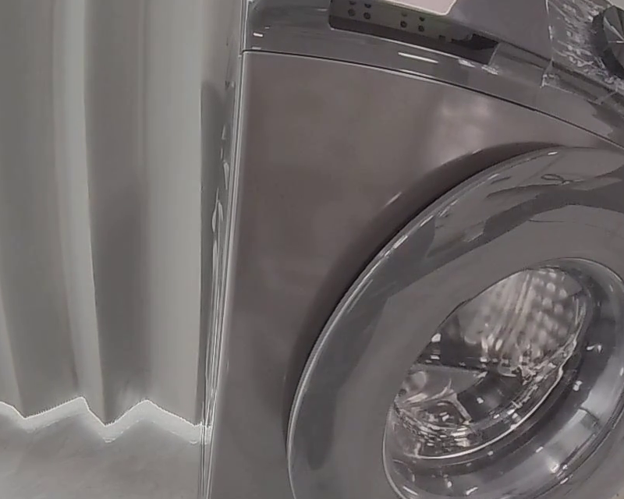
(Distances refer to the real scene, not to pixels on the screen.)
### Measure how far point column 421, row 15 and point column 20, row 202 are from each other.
approx. 767 mm

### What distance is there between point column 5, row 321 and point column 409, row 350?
approx. 825 mm

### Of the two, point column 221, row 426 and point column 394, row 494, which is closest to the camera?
point column 221, row 426

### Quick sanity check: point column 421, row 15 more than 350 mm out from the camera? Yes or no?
no

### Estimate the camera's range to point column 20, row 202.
approx. 682 mm

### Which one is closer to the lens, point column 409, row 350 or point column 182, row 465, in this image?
point column 409, row 350

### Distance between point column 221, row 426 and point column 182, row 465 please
approx. 578 mm

